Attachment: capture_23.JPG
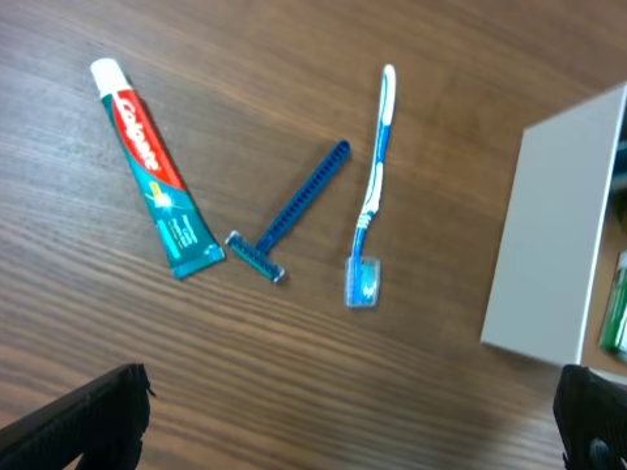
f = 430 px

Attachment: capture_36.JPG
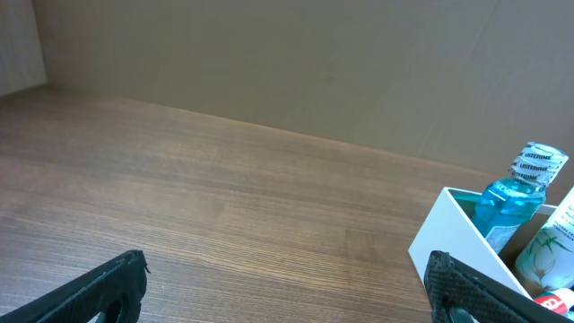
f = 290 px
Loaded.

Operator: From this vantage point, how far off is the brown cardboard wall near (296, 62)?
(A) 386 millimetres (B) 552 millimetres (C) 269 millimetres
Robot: B
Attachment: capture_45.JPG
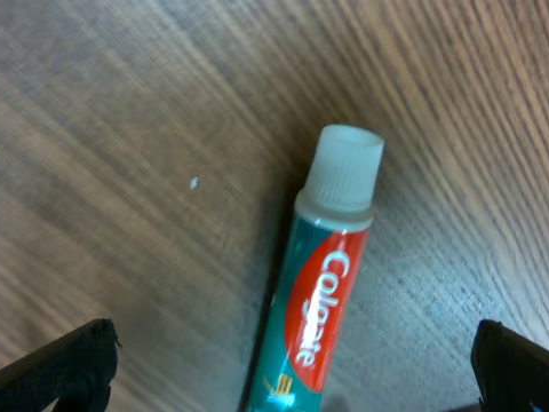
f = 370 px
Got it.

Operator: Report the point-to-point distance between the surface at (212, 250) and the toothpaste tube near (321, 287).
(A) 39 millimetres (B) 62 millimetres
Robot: A
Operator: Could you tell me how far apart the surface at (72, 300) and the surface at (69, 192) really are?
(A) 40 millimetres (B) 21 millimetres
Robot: A
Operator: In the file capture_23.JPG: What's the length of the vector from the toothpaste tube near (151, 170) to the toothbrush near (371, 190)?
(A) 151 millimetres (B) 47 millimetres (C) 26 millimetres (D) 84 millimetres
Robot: A
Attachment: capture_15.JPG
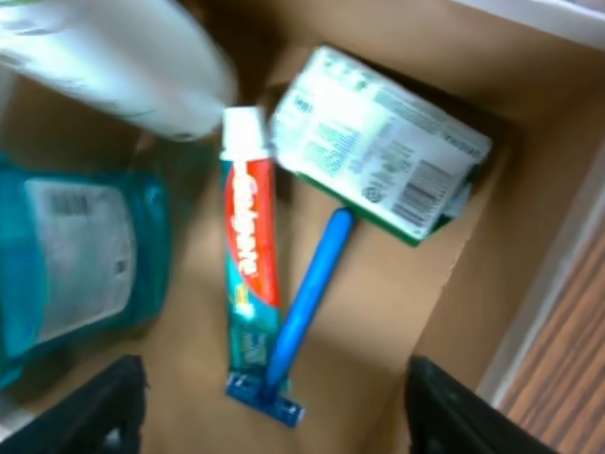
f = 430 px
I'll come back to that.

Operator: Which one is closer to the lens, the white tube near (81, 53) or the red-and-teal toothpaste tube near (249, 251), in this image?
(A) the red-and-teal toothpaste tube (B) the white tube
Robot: B
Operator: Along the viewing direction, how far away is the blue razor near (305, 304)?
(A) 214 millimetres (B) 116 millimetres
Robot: A
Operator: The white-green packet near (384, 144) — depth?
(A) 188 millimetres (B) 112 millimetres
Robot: A
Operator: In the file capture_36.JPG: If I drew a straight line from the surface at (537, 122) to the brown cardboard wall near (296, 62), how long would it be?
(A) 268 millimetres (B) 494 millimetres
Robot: B
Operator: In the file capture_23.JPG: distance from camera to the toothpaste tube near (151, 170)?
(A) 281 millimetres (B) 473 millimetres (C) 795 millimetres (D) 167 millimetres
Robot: A
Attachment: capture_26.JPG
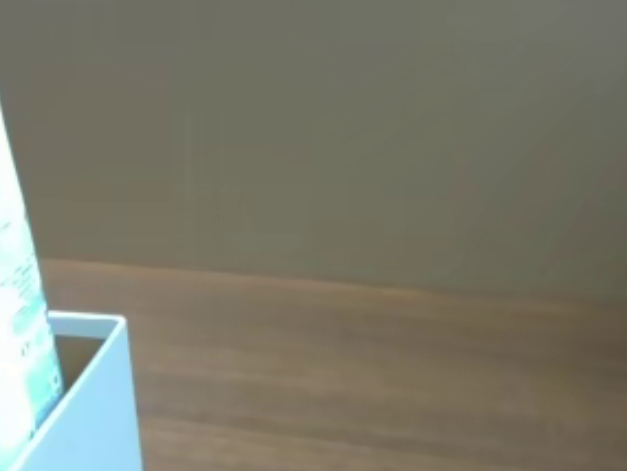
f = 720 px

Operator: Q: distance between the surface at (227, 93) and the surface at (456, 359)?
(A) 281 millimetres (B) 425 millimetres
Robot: A
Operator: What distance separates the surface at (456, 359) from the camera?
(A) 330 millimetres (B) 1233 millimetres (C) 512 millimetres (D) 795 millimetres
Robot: C
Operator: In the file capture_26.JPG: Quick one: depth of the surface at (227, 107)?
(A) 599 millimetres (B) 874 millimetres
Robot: A
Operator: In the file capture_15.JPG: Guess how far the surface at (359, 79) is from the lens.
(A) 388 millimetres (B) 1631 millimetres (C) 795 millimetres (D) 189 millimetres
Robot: D
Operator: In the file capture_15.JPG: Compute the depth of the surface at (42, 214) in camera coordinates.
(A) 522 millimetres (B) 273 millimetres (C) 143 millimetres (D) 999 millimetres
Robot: C
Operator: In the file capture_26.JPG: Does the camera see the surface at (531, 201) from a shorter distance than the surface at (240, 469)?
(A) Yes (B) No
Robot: B
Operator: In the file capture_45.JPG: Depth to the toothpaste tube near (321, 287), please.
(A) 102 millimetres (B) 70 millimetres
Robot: A
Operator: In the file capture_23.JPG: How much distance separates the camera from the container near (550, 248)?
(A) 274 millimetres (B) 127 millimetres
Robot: A
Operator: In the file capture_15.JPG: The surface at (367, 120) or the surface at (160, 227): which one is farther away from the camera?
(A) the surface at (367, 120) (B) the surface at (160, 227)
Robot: B
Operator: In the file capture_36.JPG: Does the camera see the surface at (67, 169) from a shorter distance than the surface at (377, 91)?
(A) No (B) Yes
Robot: B
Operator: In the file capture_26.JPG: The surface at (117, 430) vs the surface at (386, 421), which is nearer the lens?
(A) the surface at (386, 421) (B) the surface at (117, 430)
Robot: B
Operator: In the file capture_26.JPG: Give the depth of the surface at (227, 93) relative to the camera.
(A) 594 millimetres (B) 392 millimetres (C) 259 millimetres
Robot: A
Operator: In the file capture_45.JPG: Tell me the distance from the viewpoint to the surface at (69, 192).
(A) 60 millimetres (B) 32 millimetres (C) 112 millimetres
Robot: C
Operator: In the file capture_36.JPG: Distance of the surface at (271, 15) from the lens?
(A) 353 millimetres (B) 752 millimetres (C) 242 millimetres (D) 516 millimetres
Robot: D
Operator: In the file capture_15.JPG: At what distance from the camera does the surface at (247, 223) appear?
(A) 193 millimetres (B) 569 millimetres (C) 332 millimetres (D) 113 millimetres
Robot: A
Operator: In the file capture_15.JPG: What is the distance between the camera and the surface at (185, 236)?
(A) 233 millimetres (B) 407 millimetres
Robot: A
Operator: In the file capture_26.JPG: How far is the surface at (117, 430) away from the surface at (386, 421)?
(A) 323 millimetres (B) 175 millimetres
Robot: B
